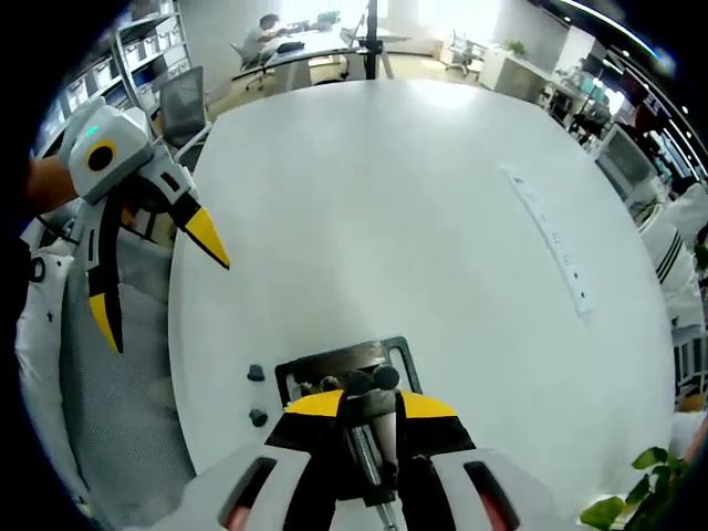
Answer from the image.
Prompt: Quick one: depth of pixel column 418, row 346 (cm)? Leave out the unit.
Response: 23.5

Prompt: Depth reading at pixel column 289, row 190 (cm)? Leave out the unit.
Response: 31.1

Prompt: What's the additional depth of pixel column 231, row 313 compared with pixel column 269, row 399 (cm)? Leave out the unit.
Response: 3.3

